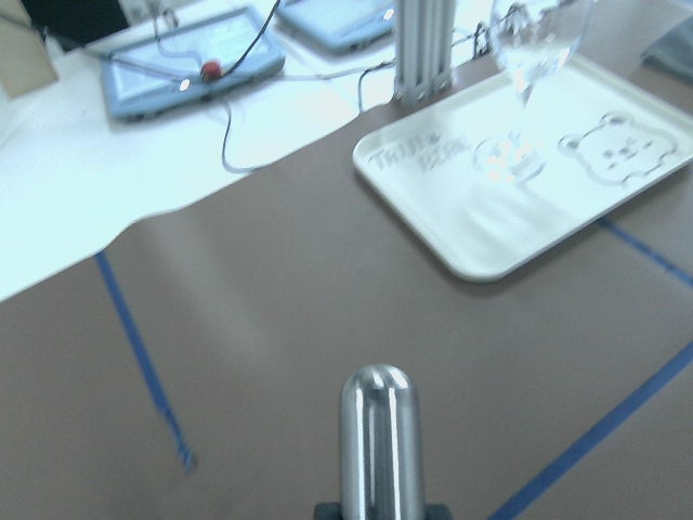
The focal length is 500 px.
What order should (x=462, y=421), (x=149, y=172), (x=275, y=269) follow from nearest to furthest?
1. (x=462, y=421)
2. (x=275, y=269)
3. (x=149, y=172)

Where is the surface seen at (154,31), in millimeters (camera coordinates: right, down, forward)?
(-364, -436, 948)

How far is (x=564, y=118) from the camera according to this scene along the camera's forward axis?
0.55m

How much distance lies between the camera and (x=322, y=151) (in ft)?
1.85

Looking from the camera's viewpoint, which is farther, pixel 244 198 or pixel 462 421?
pixel 244 198

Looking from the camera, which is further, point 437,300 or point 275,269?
point 275,269

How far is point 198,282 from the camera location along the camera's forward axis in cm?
46.2

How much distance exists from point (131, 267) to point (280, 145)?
0.34 meters

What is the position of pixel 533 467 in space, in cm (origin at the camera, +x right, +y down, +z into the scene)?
(12.4, 13.6, 33.4)

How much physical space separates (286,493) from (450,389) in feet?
0.45

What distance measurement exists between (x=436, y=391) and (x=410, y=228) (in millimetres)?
165

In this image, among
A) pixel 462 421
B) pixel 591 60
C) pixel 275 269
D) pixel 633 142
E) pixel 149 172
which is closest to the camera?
pixel 462 421

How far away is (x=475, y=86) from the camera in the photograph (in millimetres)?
591

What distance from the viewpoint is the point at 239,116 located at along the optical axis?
0.80 meters

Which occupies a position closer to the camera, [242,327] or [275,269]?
[242,327]

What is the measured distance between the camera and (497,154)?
0.53 meters

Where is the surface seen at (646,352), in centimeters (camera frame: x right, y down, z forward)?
(22.4, 6.7, 37.6)

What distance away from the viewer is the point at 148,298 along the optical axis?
0.46 metres

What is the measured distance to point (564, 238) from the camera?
45.1 centimetres

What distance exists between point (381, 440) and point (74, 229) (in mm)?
673

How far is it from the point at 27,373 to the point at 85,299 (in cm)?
7.7

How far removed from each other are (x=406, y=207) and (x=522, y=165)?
0.426 ft

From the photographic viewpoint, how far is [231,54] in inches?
33.94
